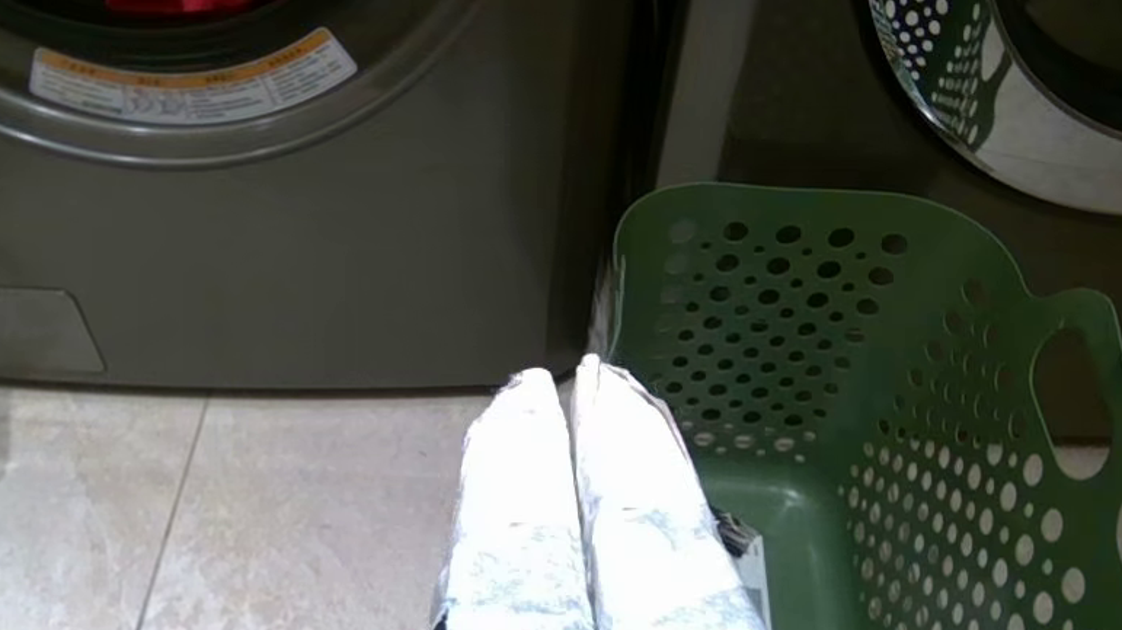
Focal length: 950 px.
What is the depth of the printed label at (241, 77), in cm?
72.3
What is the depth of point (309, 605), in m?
0.81
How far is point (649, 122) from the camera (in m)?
0.72
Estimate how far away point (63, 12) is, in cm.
68.8
